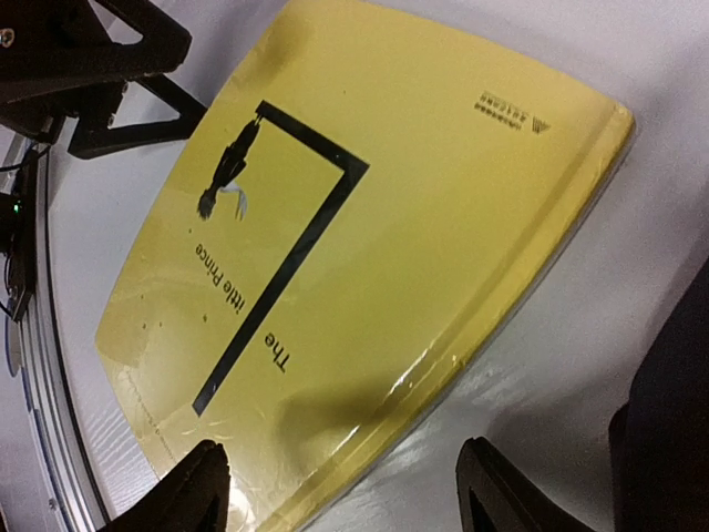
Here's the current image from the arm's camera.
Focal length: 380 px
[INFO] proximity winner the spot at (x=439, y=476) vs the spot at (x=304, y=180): the spot at (x=439, y=476)
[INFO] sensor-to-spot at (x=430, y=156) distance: 0.104 meters
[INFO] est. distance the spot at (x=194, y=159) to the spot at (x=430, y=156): 0.107 meters
